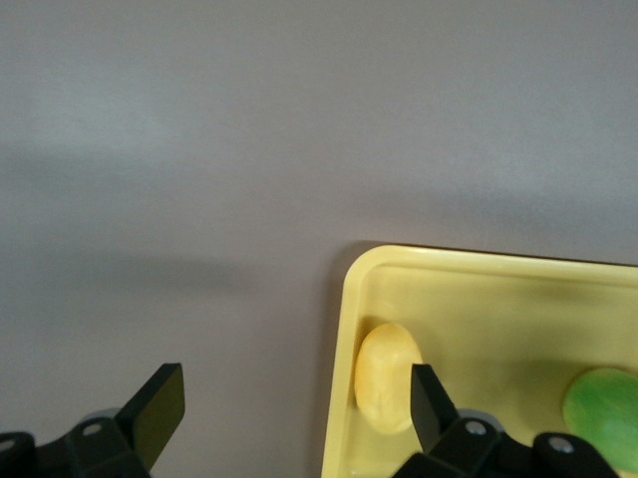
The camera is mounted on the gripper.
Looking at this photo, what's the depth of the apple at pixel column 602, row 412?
The camera is 32.0cm from the apple at pixel column 602, row 412.

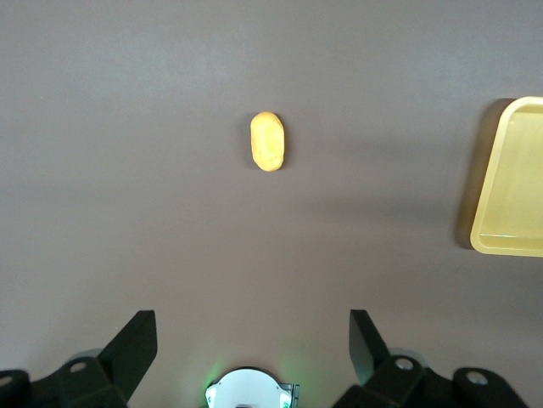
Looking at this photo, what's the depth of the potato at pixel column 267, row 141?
The camera is 51.3cm from the potato at pixel column 267, row 141.

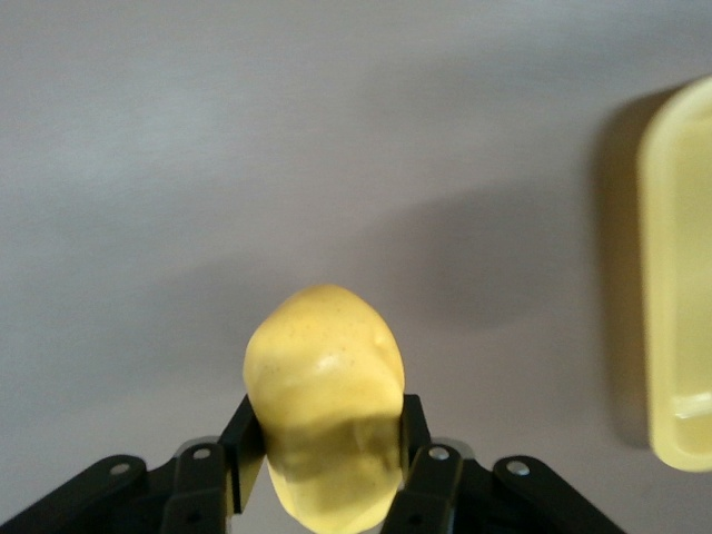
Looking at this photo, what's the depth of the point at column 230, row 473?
The camera is 12.0cm from the point at column 230, row 473.

